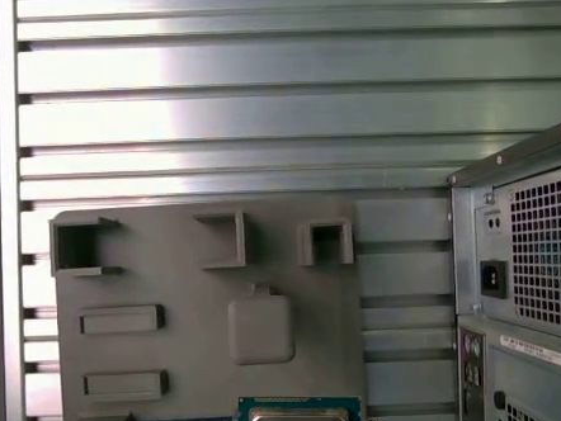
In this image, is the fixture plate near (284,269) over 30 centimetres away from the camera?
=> yep
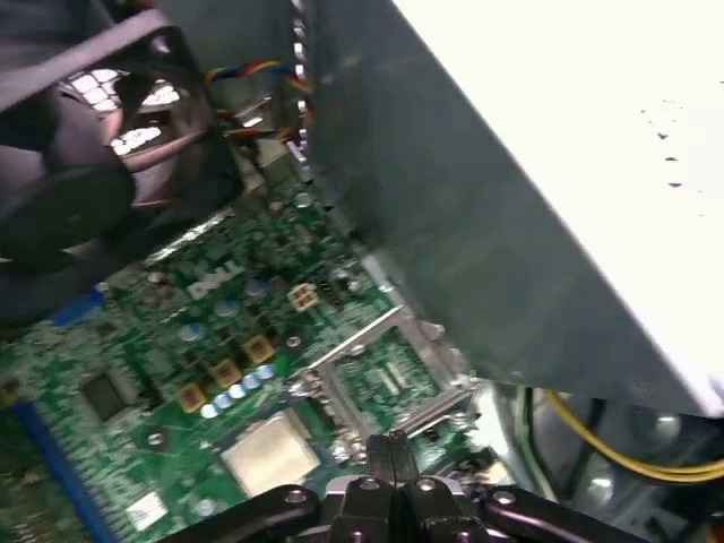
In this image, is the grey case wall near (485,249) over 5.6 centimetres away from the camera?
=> yep
